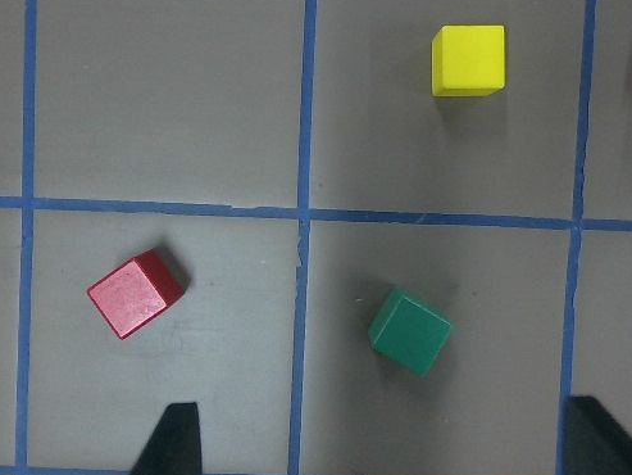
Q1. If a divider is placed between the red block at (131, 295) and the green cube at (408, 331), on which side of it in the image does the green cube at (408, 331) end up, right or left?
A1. right

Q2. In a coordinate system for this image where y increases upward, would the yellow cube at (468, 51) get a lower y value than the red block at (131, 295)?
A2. no

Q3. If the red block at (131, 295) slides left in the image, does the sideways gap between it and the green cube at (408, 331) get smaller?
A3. no

